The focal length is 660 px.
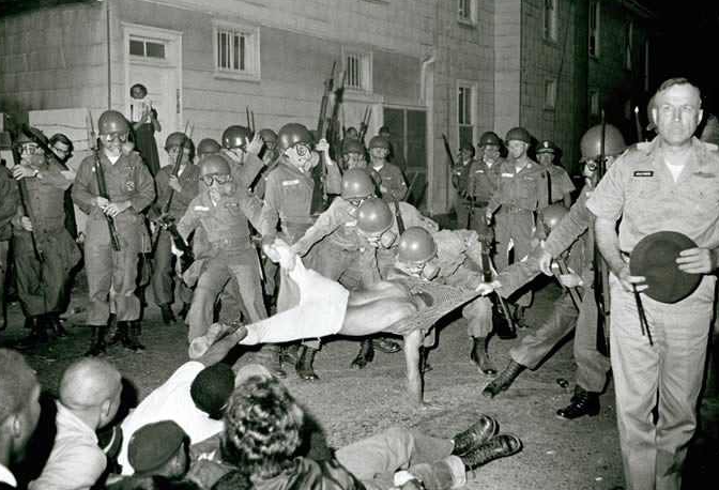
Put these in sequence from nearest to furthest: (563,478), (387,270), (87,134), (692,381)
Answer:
1. (692,381)
2. (563,478)
3. (387,270)
4. (87,134)

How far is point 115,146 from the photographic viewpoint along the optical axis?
24.2 feet

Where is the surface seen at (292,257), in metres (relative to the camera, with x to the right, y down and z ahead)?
(-0.55, 0.10, 5.44)

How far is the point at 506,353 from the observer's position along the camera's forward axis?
695cm

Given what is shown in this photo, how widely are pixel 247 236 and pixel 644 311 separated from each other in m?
4.29

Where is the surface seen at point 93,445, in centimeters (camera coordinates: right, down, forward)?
(-122, 92, 305)

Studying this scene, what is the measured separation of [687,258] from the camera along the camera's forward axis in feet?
10.8

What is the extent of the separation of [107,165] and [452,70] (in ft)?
40.4

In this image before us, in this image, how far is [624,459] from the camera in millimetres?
3692

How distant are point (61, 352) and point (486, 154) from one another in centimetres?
787

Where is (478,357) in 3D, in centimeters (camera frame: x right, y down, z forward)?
(116, 110, 640)

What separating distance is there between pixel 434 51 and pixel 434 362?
476 inches

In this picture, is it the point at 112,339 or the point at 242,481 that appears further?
the point at 112,339

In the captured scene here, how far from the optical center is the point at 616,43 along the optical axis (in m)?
27.4

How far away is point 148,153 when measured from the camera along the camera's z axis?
10428 millimetres

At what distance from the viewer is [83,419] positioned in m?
3.23

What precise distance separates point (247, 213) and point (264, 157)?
4.39 meters

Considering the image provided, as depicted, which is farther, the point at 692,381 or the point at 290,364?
the point at 290,364

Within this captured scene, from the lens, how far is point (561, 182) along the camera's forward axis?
9.80m

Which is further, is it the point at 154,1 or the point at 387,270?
the point at 154,1

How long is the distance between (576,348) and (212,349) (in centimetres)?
284

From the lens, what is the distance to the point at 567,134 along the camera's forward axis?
23.4 meters

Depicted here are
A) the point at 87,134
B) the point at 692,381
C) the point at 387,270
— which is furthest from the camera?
the point at 87,134
